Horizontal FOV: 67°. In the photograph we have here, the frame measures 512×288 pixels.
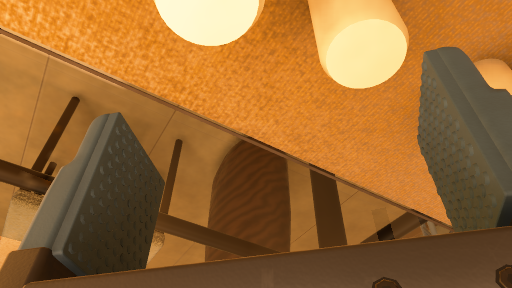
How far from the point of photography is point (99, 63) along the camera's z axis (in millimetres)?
379

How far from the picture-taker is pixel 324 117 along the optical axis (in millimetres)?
425

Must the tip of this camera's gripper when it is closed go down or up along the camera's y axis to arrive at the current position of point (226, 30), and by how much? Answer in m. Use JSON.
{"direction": "up", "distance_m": 0.055}

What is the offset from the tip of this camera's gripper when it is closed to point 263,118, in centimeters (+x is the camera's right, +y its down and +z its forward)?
(0.2, -2.2, 29.6)

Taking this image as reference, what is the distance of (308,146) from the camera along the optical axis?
0.457 metres

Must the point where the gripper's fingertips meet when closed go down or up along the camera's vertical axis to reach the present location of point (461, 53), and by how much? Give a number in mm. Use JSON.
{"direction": "up", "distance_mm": 19}

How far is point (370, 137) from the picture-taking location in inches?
17.54

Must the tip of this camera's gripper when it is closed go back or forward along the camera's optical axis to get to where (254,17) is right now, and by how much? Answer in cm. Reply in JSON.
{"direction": "forward", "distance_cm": 7.0}

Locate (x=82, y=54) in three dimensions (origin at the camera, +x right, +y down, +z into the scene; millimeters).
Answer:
(-168, -87, 372)

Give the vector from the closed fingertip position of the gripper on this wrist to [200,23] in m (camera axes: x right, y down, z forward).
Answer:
(-0.035, -0.058, 0.072)

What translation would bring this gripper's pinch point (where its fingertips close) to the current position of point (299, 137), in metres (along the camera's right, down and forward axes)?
(0.045, -0.002, 0.315)

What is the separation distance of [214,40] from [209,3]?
2.1cm

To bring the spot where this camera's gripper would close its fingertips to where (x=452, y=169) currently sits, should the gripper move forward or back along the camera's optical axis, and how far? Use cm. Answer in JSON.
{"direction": "back", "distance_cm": 2.9}

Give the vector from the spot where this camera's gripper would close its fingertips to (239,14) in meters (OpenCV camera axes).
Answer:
(-0.015, -0.061, 0.069)

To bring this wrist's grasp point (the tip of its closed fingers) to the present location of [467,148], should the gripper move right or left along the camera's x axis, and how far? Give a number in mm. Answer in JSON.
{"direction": "right", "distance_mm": 41}

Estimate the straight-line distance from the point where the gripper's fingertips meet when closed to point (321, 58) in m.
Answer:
0.131

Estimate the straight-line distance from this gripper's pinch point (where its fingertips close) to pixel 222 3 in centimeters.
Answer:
9.5

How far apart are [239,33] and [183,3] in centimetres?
3.3

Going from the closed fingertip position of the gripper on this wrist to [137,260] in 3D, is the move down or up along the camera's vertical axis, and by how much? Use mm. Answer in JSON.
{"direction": "down", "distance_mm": 43}

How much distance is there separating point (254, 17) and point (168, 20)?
0.149 feet
